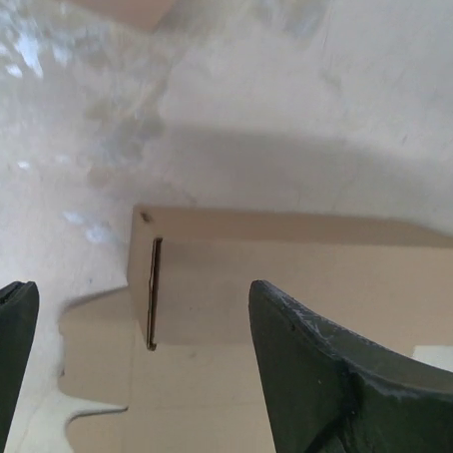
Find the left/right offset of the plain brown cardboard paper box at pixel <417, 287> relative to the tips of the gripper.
Best guess: 127 mm right.
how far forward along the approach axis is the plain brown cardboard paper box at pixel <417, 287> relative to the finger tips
29 mm or so.
